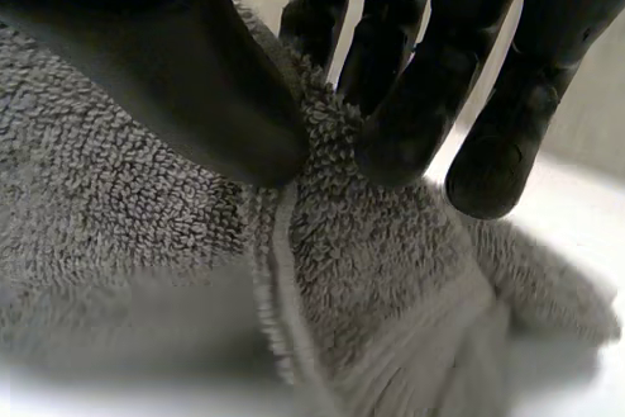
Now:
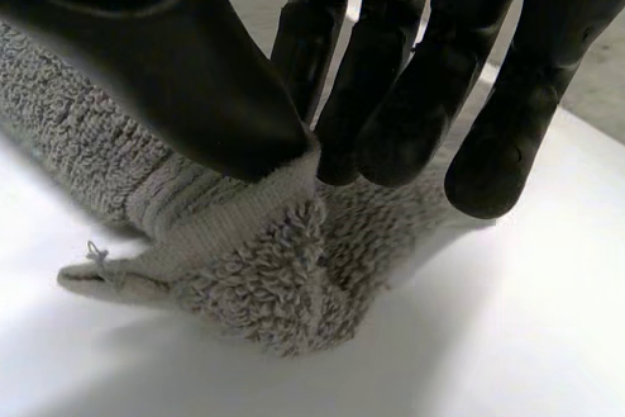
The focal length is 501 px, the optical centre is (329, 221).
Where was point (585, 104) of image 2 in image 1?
out of view
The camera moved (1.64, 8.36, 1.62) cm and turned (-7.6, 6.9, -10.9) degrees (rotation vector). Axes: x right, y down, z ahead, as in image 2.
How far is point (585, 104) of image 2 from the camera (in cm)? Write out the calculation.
Same point in image 1: out of view, so can't triangulate
Depth ~ 59.3 cm
